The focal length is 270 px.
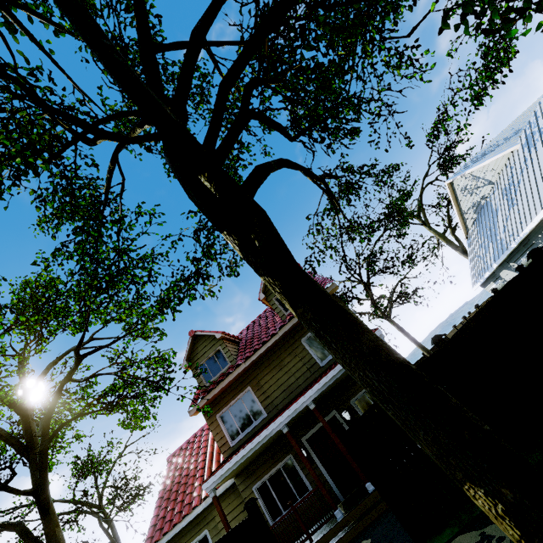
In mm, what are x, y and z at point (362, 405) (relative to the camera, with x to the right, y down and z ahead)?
(3428, 5022, 10203)

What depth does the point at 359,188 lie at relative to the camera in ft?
45.4

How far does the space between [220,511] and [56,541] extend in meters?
7.23

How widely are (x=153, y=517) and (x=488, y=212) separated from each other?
85.9 feet

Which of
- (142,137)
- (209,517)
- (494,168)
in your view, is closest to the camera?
(142,137)

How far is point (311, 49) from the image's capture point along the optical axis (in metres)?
4.02

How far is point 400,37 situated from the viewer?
4441 mm

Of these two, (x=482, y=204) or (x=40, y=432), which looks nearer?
(x=40, y=432)

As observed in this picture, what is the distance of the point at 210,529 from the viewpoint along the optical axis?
11.2 meters

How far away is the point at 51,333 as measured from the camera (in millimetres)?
14906

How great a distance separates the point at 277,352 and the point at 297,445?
3888 mm

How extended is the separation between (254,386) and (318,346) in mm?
3325

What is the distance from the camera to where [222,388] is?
39.0 ft

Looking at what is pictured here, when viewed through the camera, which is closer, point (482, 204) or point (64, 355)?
point (64, 355)

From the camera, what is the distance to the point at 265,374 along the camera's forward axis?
11867mm

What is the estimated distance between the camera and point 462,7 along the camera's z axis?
10.0 feet

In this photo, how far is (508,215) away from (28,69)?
21.2 metres

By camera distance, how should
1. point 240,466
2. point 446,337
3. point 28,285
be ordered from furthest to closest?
1. point 446,337
2. point 28,285
3. point 240,466

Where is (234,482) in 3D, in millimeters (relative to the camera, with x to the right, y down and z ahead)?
(-1545, 8827, 11367)

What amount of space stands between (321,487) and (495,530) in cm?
544

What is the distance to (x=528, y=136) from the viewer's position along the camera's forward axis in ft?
44.3

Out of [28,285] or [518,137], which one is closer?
[28,285]

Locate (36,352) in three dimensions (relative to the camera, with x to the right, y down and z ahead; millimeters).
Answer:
(-12428, 4292, 14383)
